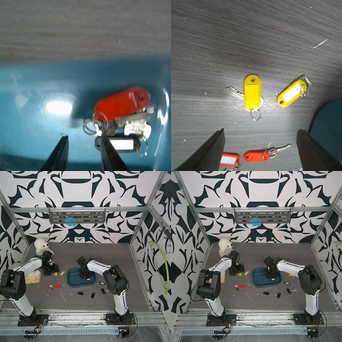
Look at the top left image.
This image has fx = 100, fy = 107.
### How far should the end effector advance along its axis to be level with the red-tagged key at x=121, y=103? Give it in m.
Estimated 0.008 metres.

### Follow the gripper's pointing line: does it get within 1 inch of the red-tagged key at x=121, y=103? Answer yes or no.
no

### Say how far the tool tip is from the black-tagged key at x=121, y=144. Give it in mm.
I estimate 36 millimetres.

